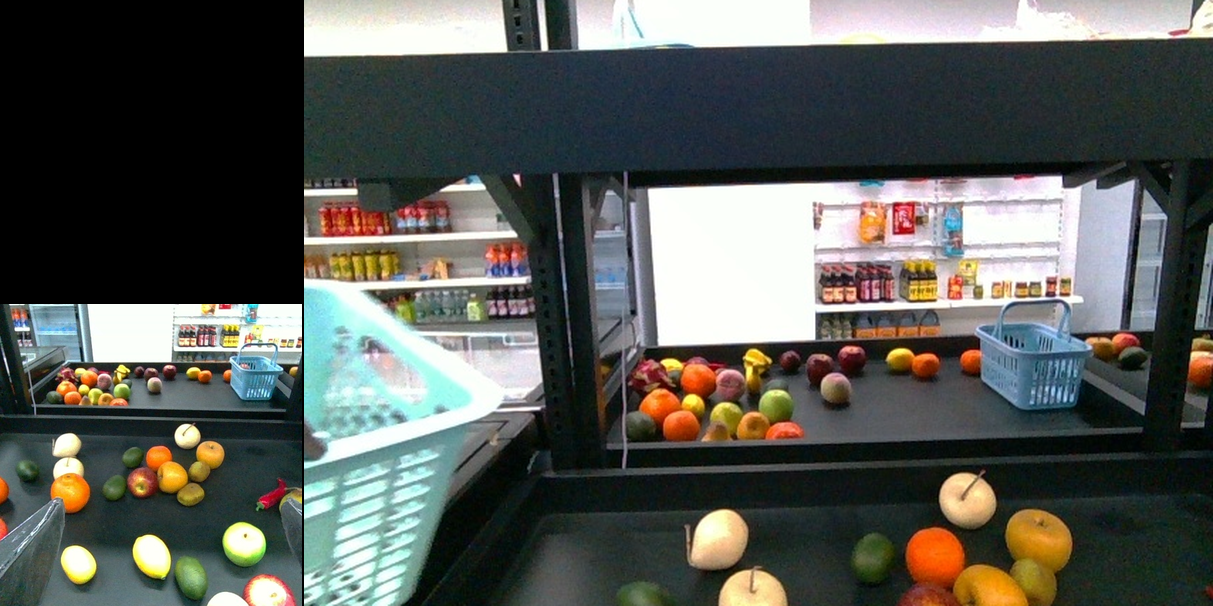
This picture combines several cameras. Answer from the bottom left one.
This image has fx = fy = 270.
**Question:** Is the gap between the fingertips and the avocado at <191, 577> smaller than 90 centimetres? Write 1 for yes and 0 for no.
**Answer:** 1

